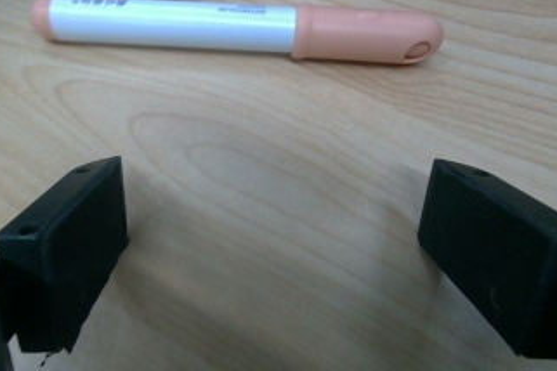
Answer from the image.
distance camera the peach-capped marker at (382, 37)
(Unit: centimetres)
Its depth is about 11.7 cm.
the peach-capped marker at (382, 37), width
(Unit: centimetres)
Just about 1.4 cm.
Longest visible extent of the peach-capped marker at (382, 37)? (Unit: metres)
Roughly 0.134 m.
